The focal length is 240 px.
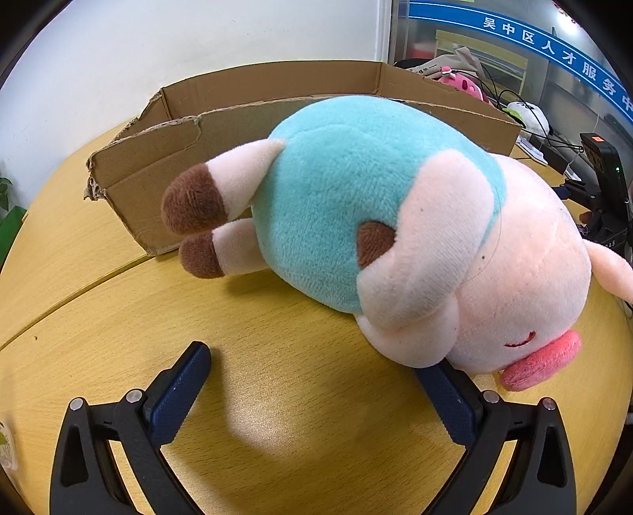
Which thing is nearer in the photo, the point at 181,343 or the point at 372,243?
the point at 372,243

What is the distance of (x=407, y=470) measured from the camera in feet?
0.269

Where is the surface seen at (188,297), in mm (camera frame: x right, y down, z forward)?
(-79, 15, 140)

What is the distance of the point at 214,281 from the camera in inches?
5.78

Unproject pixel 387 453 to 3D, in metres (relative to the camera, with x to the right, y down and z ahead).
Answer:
(0.035, 0.086, 0.089)

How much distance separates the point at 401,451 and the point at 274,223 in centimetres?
11.8

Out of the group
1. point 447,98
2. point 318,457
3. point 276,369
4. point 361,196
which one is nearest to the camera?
point 361,196

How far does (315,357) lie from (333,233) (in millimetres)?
70

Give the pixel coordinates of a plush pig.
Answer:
[396, 222]

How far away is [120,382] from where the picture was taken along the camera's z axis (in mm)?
103

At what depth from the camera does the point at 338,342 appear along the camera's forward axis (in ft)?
0.405

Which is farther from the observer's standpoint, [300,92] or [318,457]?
[300,92]

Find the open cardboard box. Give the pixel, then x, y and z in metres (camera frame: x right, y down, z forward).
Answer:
(158, 166), at (-0.073, -0.050, 0.091)

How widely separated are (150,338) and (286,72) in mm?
453

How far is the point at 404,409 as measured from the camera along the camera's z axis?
101 millimetres

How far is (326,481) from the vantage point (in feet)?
0.268

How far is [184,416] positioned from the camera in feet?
0.247

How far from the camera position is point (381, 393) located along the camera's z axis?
107mm
